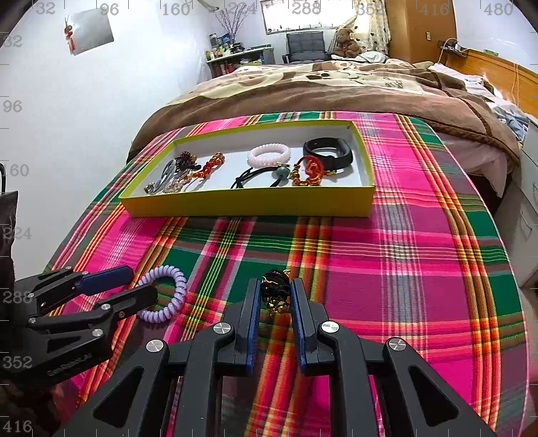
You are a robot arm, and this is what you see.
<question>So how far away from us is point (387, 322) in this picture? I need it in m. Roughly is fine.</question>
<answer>~0.11 m</answer>
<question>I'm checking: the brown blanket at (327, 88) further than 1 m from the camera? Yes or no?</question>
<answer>No</answer>
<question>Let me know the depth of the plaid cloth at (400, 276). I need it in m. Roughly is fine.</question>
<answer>~0.13 m</answer>
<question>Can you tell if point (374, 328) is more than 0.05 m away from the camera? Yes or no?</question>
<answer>Yes</answer>
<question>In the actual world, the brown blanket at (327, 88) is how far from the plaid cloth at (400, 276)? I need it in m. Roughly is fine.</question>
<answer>~0.84 m</answer>
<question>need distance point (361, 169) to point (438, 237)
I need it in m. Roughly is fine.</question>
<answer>~0.11 m</answer>
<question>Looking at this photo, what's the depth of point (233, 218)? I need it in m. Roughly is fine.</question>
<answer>~0.21 m</answer>
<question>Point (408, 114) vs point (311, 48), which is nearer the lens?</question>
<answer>Point (408, 114)</answer>
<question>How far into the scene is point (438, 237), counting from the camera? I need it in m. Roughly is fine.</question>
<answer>~0.14 m</answer>
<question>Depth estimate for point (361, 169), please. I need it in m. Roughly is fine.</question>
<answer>~0.21 m</answer>
